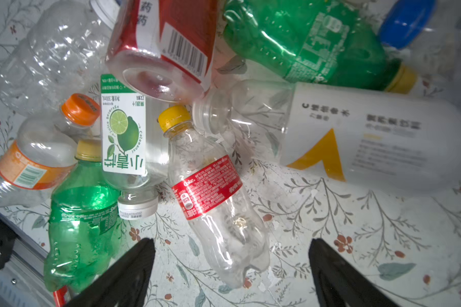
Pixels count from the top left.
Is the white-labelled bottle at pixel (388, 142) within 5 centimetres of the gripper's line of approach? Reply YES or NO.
NO
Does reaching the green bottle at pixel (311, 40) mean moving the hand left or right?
right
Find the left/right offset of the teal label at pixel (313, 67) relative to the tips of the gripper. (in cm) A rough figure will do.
right by 7 centimetres
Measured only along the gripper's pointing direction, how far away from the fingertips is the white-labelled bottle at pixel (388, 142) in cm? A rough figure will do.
3 centimetres
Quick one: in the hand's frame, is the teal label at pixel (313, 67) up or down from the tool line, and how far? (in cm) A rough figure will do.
up by 8 centimetres
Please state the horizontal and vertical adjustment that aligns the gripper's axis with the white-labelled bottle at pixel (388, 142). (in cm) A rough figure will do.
right by 9 centimetres, up by 5 centimetres
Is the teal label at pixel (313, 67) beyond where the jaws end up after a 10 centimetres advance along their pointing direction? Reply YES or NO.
NO
